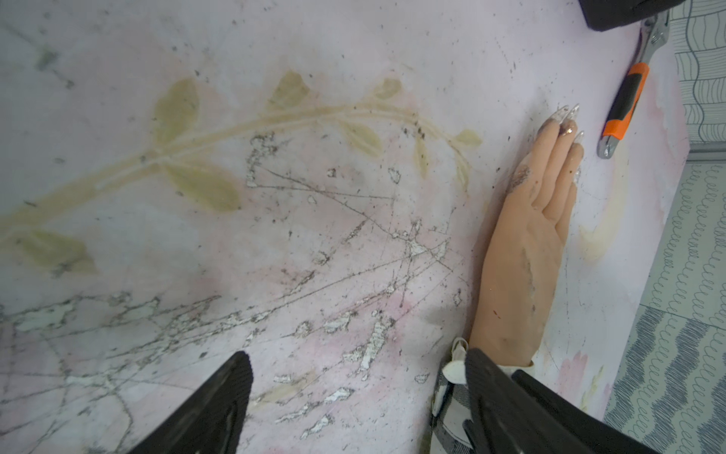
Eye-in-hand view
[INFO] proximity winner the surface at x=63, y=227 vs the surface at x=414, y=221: the surface at x=63, y=227
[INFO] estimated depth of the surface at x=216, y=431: 8 cm
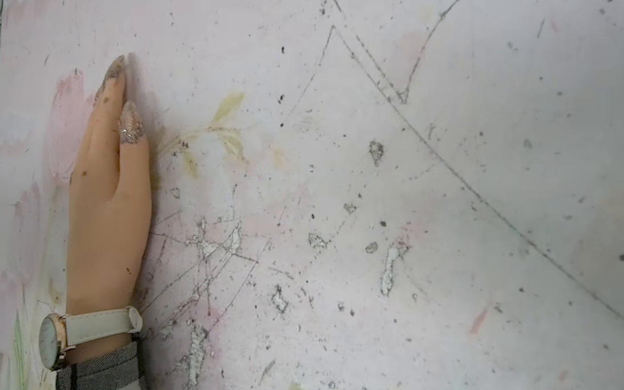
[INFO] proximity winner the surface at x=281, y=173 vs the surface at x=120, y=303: the surface at x=281, y=173
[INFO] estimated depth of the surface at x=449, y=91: 16 cm
